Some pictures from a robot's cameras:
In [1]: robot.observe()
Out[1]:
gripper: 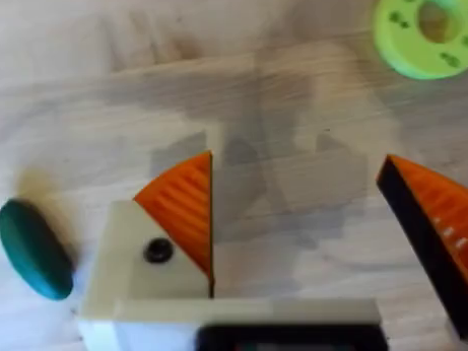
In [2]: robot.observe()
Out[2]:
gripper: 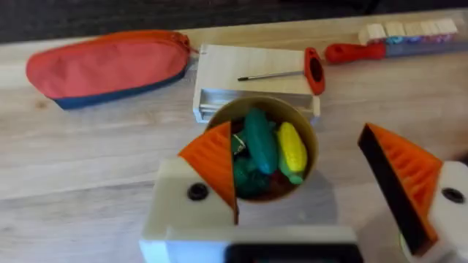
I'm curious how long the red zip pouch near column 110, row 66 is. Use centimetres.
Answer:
Maybe 25.4 cm.
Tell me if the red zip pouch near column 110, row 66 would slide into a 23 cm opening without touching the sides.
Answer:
Yes
